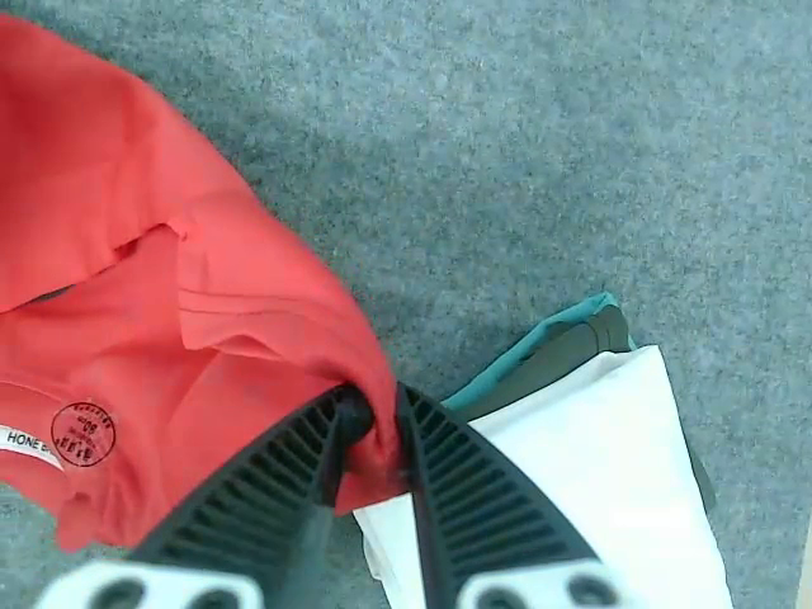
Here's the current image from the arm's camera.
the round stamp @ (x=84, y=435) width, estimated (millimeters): 24
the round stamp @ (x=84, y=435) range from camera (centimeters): 20.8
